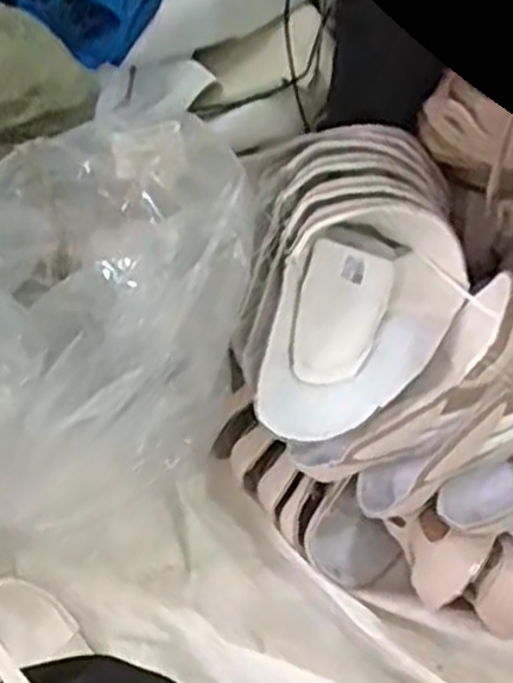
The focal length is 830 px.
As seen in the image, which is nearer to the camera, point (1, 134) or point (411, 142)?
point (411, 142)

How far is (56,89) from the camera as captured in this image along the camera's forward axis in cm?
104.1

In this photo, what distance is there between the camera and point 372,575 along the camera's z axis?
76.4 centimetres

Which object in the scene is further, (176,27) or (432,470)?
(176,27)

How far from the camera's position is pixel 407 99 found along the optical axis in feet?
2.824

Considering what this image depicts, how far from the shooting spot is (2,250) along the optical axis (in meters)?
0.847

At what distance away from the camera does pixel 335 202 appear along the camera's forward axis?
75.5 centimetres

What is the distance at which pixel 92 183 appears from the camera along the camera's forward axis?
0.859 metres

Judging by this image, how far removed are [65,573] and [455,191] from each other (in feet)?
1.706

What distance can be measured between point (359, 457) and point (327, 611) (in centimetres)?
18.1

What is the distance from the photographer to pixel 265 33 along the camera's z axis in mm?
1240

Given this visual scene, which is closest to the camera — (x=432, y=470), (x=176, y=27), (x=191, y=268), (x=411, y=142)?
(x=432, y=470)

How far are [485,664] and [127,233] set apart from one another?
1.600ft

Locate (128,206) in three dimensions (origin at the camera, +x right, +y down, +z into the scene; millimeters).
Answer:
(-128, -131, 834)

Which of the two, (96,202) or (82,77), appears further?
(82,77)

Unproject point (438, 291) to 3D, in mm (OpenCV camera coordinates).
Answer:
(161, -42, 778)

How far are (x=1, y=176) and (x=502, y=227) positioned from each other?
19.74 inches

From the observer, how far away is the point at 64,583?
0.706 metres

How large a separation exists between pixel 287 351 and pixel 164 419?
4.91 inches

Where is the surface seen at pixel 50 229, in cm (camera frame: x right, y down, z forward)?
(-21.4, -11.5, 86.3)

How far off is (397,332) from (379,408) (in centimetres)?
8.9

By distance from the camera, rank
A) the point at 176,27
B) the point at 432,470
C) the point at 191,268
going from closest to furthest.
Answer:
the point at 432,470 < the point at 191,268 < the point at 176,27

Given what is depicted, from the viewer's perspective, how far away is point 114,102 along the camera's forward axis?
4.244ft
